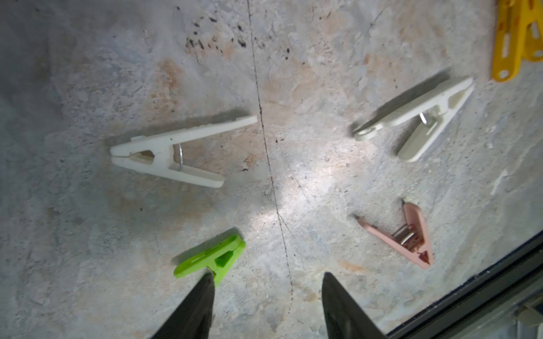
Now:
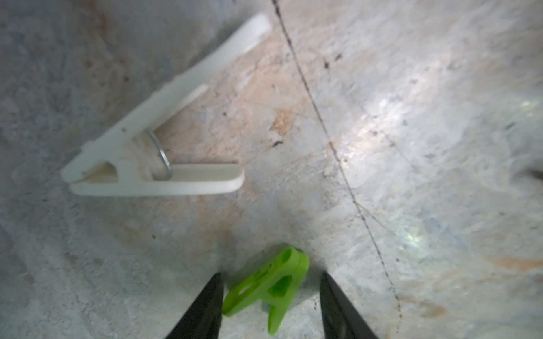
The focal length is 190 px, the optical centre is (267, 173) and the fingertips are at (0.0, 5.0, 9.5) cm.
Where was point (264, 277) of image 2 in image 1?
[214, 251]
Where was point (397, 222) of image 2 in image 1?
[297, 230]
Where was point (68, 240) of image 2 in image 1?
[62, 197]
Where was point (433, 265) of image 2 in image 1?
[312, 262]
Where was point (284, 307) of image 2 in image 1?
[221, 275]
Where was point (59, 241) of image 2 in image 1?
[50, 196]
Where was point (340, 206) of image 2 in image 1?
[270, 213]
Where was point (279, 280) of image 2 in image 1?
[224, 253]
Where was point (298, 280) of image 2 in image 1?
[236, 255]
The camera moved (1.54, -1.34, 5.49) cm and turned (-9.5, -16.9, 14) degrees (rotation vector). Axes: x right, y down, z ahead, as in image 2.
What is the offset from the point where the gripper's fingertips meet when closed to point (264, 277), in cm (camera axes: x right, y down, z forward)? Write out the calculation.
Match in image 1: (214, 251)
Lens distortion: small
With the camera's turn undone = (214, 251) rotated by (9.5, 16.9, -14) degrees = (287, 218)
Parallax in y = 218 - 277 = -59 px
Pixels from centre = 218 - 173 = 45 px
Depth = (focal length * move down - pixels from centre * move ahead) / parallax = (190 * (-1.34) - 45 * 5.49) / (-59) = (-254.6 - 247.05) / (-59) = -501.65 / (-59) = 8.5 cm
Right of the camera ~ -0.1 cm
Down from the camera ~ 4.4 cm
Offset = (right, down, depth) - fingertips = (-0.1, 4.4, 8.5) - (0.0, 5.0, 9.5) = (-0.1, -0.6, -1.0) cm
Would closing now pinch that exact spot? maybe
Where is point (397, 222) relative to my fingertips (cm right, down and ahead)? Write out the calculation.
Match in image 1: (297, 230)
Lens distortion: small, but non-square pixels can throw off triangulation
Estimated depth ~ 7.9 cm
Right of the camera = (x - centre x) * depth / focal length = (397 - 267) * 7.9 / 190 = 5.4 cm
Down from the camera = (y - centre y) * depth / focal length = (222 - 173) * 7.9 / 190 = 2.0 cm
Offset = (right, down, depth) - fingertips = (5.4, 2.0, 7.9) - (0.0, 5.0, 9.5) = (5.4, -3.0, -1.6) cm
Would closing now pinch that exact spot? no
